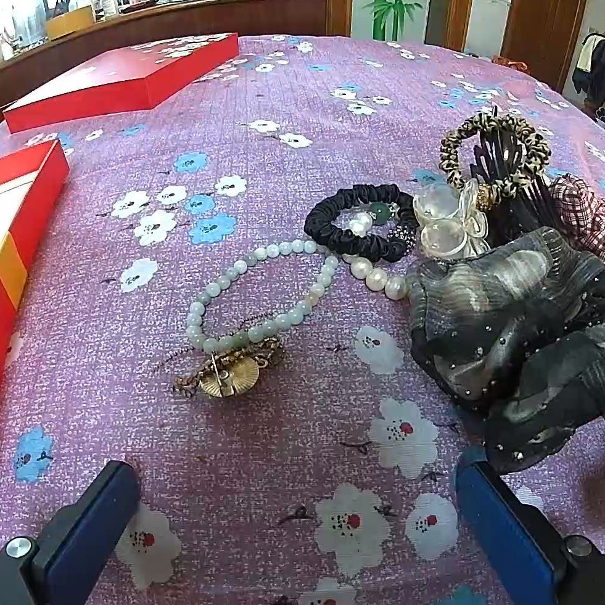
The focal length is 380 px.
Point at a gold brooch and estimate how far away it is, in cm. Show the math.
Location: (226, 375)
Endpoints: (174, 390), (272, 360)
Size in the image = √((272 − 174)² + (390 − 360)²) = 102 px
True size ≈ 3.7 cm
Distance from the camera = focal length × true size / size in the image = 380 × 3.7 / 102 = 13.8 cm
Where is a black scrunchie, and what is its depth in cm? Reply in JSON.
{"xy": [341, 242], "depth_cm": 15.1}
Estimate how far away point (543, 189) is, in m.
0.149
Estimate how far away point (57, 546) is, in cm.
6.3
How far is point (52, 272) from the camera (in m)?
0.165
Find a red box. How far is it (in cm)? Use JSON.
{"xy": [136, 77], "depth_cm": 26.5}
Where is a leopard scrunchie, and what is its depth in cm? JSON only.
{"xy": [537, 150], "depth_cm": 12.9}
